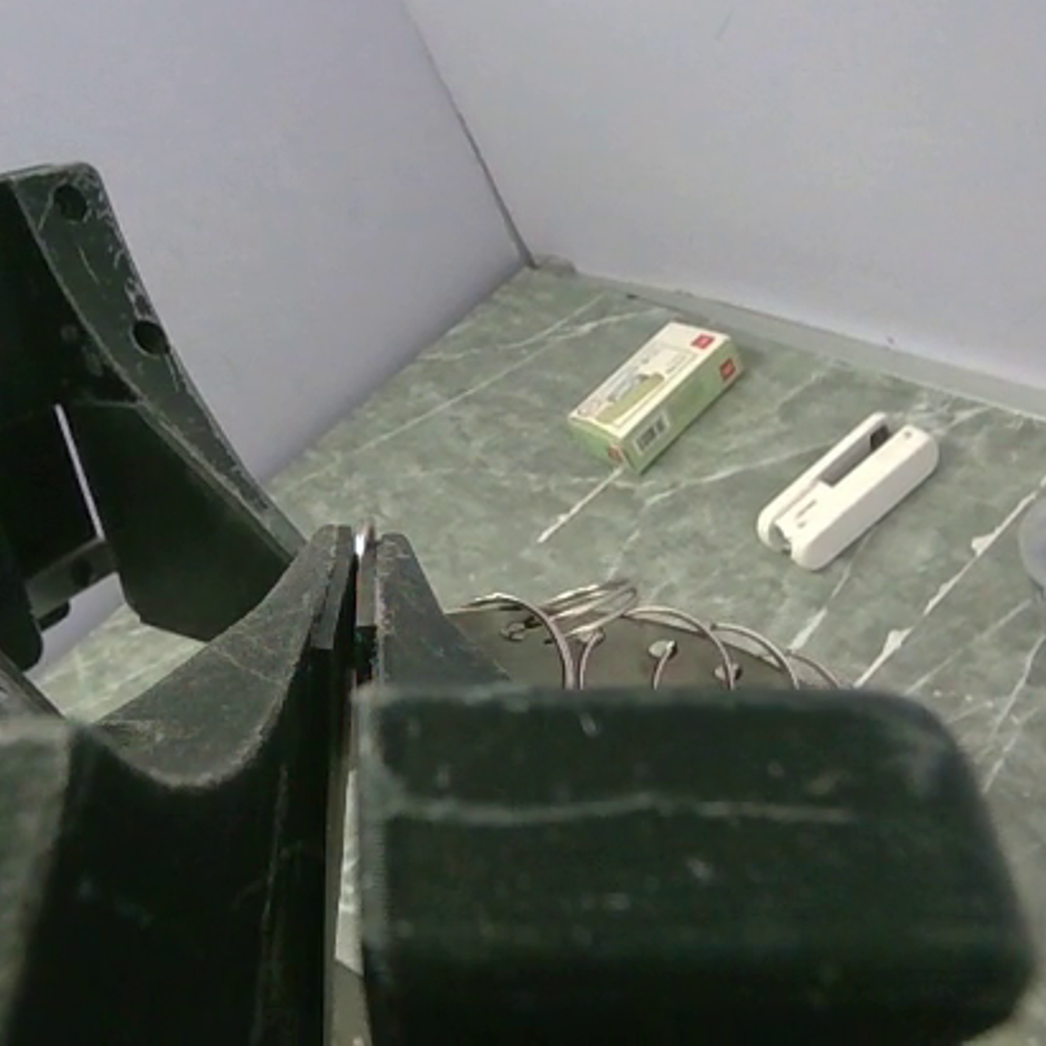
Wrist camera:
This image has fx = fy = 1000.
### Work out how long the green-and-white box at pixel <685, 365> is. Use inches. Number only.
4.6

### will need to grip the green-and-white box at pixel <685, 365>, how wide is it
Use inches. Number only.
2.3

